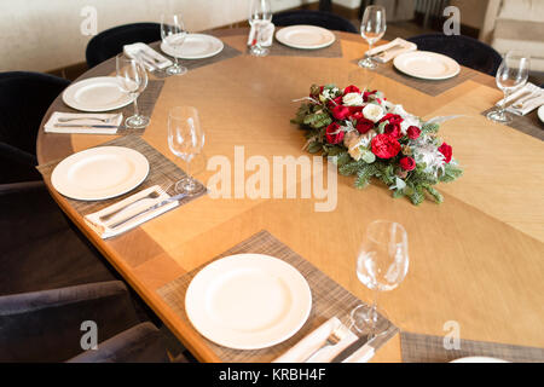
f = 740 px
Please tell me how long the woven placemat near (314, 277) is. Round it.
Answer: 0.5 metres
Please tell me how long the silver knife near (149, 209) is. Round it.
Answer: 0.2 metres
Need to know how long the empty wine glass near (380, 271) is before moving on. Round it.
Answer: 0.2 metres
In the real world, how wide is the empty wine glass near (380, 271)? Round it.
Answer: 0.1 metres
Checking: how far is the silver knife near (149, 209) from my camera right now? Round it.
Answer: 1.7 metres
